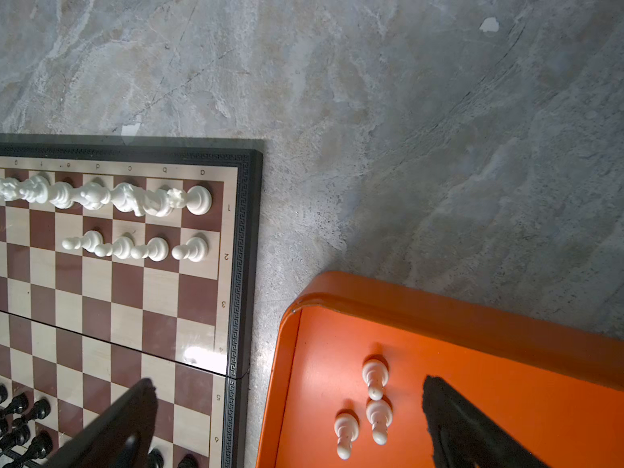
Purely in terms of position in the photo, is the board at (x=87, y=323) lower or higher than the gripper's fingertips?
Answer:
Higher
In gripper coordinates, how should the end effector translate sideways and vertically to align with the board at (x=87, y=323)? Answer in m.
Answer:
0.163 meters to the left; 0.073 meters down
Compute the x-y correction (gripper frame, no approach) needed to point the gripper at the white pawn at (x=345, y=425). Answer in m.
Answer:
0.038 meters to the right; 0.089 meters down
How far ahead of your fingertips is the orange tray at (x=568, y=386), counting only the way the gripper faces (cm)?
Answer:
3.2 centimeters
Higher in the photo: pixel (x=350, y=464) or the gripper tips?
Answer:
The gripper tips
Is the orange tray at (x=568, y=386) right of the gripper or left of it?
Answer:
Right
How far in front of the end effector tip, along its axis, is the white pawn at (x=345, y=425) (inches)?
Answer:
1.6 inches
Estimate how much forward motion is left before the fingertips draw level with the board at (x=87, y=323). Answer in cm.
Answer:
11.1 centimeters
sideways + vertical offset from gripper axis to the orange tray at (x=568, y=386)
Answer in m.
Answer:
0.149 meters to the right; 0.043 meters down
